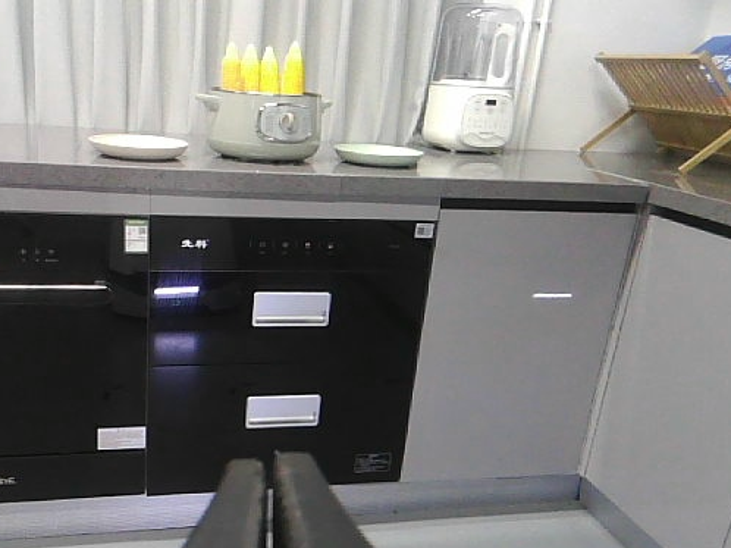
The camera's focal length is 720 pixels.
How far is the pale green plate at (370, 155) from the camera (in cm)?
152.8
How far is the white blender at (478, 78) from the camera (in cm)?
197.1
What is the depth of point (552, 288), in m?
1.59
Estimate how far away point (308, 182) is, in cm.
139.9
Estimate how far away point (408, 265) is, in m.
1.51
